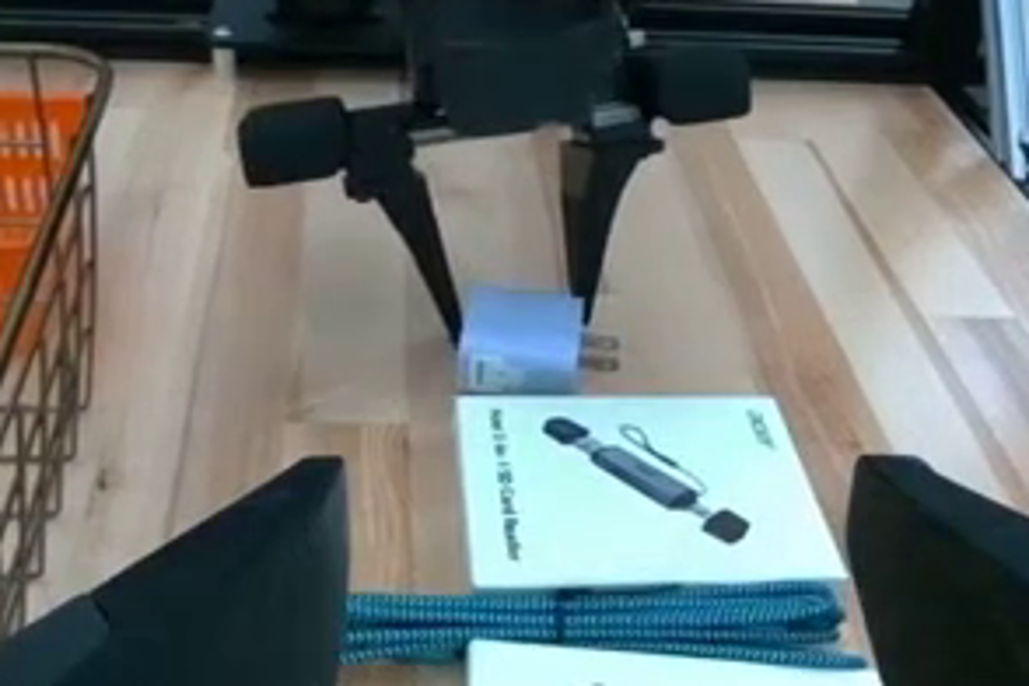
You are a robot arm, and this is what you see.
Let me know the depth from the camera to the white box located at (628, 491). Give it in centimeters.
37.0 centimeters or so.

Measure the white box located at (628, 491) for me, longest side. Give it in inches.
Approximately 4.5 inches.

